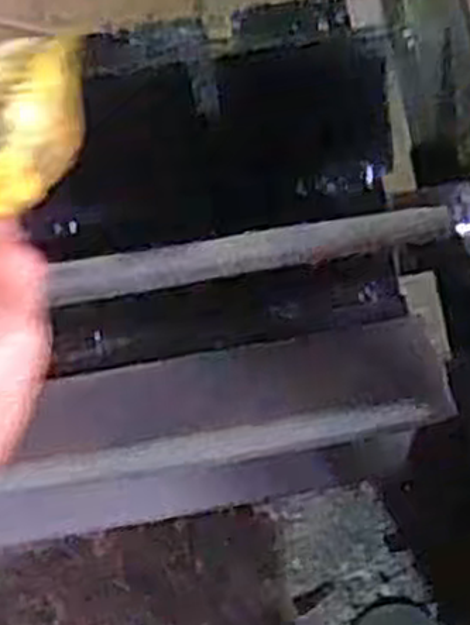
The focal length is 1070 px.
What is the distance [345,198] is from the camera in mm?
475

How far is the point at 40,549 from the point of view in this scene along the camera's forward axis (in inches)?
26.55

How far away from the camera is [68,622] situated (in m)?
0.662

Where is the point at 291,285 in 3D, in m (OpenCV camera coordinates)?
(0.026, -0.012, 0.485)

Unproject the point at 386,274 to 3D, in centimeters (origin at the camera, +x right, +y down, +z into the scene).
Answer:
(6.8, -1.7, 48.1)

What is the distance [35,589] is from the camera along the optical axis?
2.196 ft

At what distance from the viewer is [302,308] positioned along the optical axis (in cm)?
48.7

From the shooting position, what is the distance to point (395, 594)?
0.650 meters

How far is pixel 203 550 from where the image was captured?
67.4 cm

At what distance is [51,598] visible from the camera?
0.667 m

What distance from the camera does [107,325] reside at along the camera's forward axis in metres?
0.485
